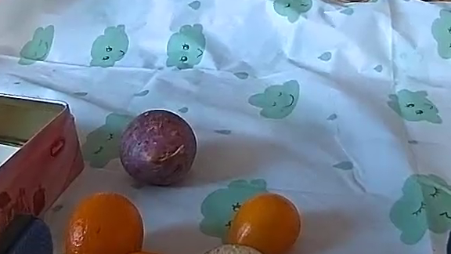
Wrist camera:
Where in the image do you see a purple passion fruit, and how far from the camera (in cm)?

x=158, y=146, 29.3 centimetres

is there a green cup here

No

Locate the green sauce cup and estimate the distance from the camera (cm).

I can't find the green sauce cup in this picture.

